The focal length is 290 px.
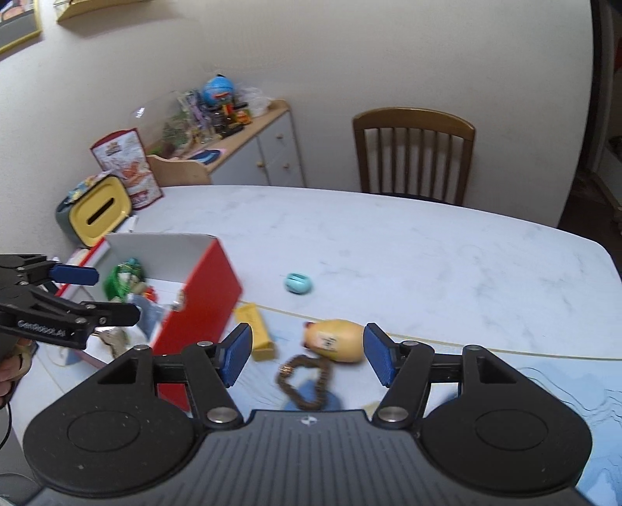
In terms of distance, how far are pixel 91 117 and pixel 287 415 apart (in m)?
0.99

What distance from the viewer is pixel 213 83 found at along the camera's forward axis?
1021 mm

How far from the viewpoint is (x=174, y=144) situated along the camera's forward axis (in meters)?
0.86

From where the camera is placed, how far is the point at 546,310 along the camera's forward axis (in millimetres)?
315

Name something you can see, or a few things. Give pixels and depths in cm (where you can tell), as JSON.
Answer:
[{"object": "yellow block", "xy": [259, 331]}, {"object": "red-edged cardboard box", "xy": [212, 288], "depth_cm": 36.2}, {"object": "yellow egg-shaped toy", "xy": [336, 341], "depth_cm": 30.7}, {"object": "brown bead ring", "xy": [307, 383]}]

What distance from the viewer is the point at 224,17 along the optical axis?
877 mm

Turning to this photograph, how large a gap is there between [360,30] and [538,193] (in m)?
1.00

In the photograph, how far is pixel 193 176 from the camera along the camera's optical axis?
2.463 feet

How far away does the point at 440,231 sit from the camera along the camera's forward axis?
1.533 feet

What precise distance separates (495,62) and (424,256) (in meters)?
0.90

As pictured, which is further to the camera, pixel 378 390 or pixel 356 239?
pixel 356 239

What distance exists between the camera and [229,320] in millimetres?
405

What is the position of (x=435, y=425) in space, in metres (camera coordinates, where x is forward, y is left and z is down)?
(0.050, -0.027, 0.035)

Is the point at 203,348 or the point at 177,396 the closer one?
the point at 203,348

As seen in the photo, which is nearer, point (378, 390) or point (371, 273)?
point (378, 390)

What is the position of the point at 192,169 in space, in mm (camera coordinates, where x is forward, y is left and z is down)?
(737, 320, -248)

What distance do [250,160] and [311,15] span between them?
634 millimetres

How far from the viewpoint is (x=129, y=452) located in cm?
3.8
